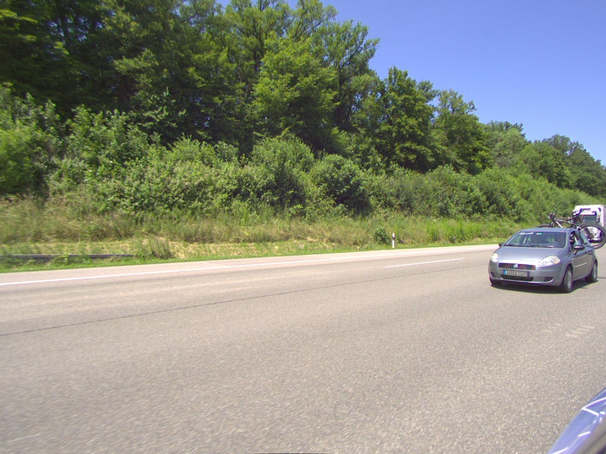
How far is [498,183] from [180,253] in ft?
150

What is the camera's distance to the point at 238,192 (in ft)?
80.1

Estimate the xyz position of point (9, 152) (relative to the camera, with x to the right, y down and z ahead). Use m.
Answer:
(-13.42, -3.27, 16.75)

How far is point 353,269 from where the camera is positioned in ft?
43.0

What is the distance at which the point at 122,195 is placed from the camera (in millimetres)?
19580

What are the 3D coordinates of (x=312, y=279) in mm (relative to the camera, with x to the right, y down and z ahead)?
(262, 1419, 10558)

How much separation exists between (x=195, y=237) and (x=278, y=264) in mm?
7054

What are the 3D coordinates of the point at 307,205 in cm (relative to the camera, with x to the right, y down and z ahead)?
(32, -157, 2801)

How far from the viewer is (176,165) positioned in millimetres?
24228

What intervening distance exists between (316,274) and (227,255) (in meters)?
8.35

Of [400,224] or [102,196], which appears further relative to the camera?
[400,224]

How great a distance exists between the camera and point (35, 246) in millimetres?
15250

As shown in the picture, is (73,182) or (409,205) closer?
(73,182)

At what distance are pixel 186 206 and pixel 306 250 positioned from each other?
7.45m

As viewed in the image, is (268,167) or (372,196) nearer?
(268,167)

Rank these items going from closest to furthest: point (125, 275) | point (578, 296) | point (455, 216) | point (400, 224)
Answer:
point (578, 296)
point (125, 275)
point (400, 224)
point (455, 216)

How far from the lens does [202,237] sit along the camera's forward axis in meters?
20.3

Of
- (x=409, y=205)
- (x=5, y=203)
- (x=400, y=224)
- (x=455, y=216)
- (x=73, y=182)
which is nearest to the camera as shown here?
(x=5, y=203)

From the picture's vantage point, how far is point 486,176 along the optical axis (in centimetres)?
5385

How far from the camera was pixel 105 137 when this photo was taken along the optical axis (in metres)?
21.3

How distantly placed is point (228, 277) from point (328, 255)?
916 cm

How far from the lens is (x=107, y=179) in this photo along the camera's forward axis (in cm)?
1975

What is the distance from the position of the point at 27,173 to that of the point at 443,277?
1825 cm
